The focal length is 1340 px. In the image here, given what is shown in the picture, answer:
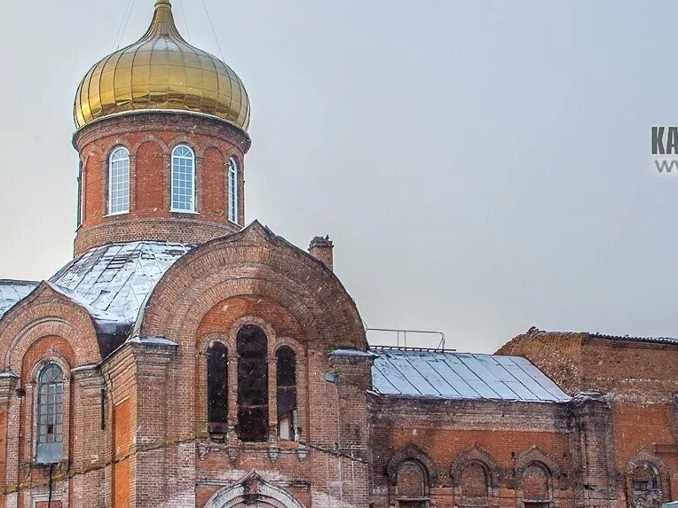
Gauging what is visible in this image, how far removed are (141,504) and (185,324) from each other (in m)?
3.21

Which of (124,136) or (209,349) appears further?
(124,136)

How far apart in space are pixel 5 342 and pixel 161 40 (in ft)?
25.6

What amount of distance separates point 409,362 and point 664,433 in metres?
5.69

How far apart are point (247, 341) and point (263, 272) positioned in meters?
1.26

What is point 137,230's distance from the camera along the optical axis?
2792 centimetres

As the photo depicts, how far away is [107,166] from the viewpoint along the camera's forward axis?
28525mm

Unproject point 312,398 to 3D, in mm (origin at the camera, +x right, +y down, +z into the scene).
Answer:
(-464, 2553, 23703)

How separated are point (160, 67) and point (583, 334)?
35.5 ft

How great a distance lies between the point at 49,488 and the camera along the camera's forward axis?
24425 mm

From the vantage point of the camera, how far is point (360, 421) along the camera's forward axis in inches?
943

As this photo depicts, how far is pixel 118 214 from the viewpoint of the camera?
28.2 m

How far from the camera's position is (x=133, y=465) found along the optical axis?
2219cm

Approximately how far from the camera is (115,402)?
23.8 meters

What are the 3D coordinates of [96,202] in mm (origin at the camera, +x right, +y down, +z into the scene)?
(-5188, -1101, 28539)

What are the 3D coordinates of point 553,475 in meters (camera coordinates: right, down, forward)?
(4.49, 4.65, 28.38)

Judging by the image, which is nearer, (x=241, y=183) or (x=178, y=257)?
(x=178, y=257)

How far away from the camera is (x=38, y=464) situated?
24.7 meters

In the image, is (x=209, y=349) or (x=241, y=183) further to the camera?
(x=241, y=183)

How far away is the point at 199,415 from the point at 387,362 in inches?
293

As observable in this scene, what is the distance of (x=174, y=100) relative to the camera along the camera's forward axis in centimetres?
2821
